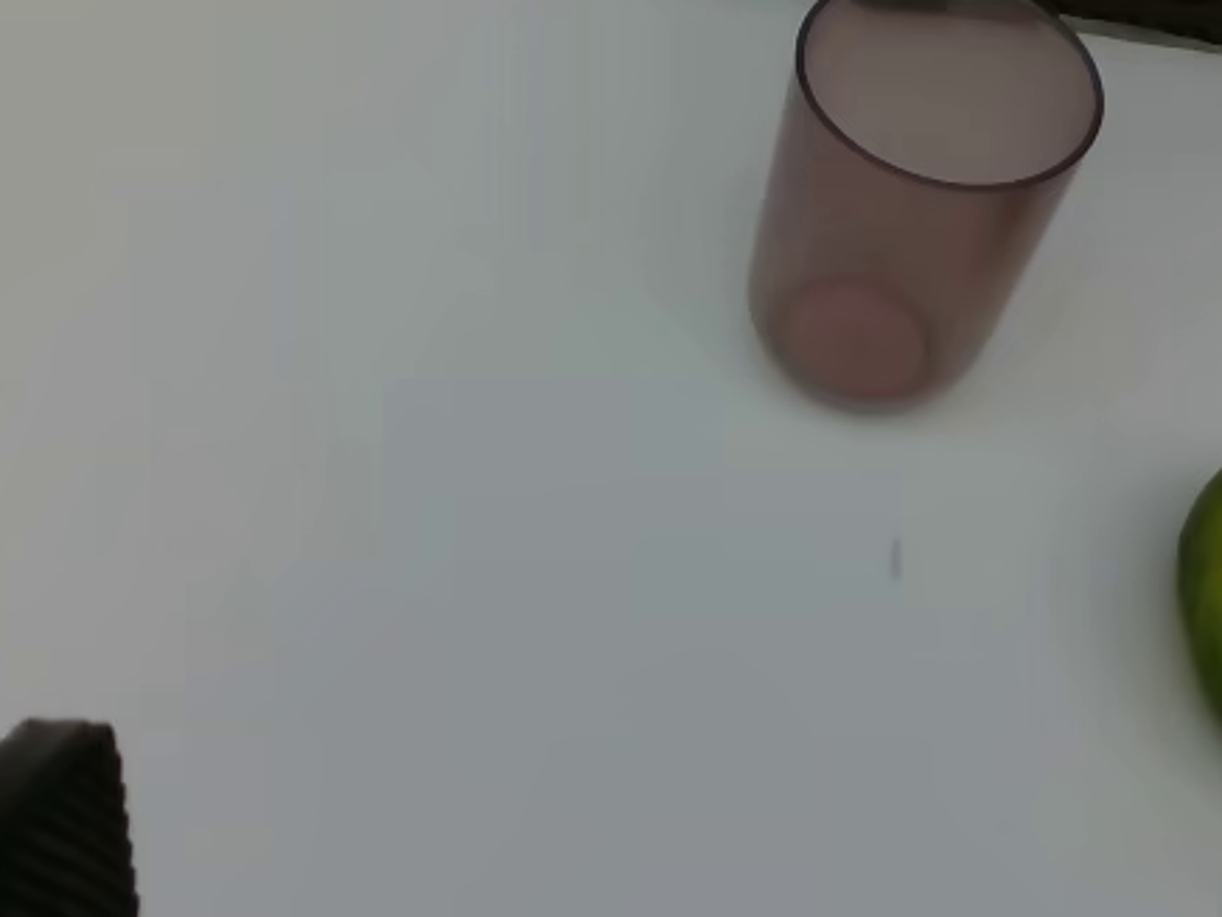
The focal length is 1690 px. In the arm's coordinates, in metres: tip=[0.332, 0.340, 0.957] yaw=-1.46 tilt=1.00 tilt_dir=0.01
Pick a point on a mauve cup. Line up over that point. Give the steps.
Mauve cup: at (915, 192)
Spot straight below the gripper: below the image
Offset right in the image ≈ 0.078 m
Offset up in the image ≈ 0.180 m
Image right, in the arm's axes = (cos(yaw), sin(yaw)) = (cos(-1.46), sin(-1.46)) = (0.111, -0.994)
Image up, in the arm's axes = (-sin(yaw), cos(yaw)) = (0.994, 0.111)
Move = offset right × image right + offset up × image up = 0.078 × (0.111, -0.994) + 0.180 × (0.994, 0.111) = (0.188, -0.058) m
Target = tip + move = (0.332, 0.340) + (0.188, -0.058) = (0.520, 0.282) m
Length of the move = √(0.188² + (-0.058)²) = 0.197 m
Lined up to begin with (within 0.02 m)? 0.197 ≥ 0.02, so no
